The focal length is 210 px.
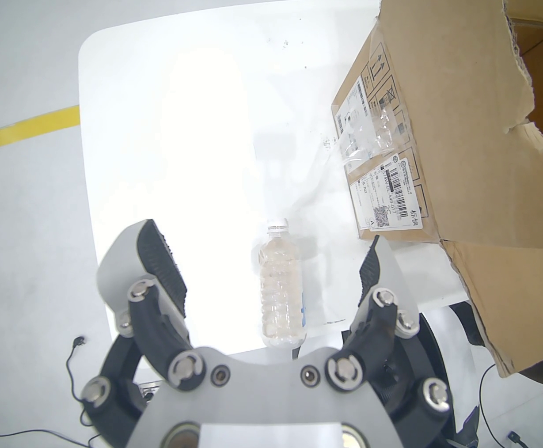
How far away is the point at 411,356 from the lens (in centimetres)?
7.3

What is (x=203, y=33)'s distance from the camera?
35.2 cm

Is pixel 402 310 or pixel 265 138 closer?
pixel 402 310

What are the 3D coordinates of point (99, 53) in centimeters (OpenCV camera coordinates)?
(-30.3, -30.0, 33.7)

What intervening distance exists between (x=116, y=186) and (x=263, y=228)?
25.0cm

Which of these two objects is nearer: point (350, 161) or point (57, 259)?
point (350, 161)

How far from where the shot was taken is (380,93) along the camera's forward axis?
225 mm

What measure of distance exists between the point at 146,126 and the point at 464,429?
125.5 centimetres

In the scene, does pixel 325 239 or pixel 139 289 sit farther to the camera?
pixel 325 239

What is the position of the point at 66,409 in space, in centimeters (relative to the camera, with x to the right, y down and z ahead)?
(-96.6, 87.0, 83.1)

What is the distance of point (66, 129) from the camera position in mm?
920

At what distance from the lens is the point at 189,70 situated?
1.141 feet

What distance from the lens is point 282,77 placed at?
1.178 feet

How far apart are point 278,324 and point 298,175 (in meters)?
0.23

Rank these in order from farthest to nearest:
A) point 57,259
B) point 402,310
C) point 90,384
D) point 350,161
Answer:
point 57,259 → point 350,161 → point 402,310 → point 90,384

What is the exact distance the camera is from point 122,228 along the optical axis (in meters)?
0.33

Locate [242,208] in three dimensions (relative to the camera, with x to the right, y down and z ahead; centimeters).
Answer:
(-4.8, -2.6, 34.5)

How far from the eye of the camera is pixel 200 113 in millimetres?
346

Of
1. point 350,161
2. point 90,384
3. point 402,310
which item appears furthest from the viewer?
point 350,161

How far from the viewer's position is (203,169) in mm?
342

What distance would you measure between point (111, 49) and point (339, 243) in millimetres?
522

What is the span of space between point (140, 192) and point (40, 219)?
1.02 meters

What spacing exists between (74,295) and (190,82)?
1.09 m
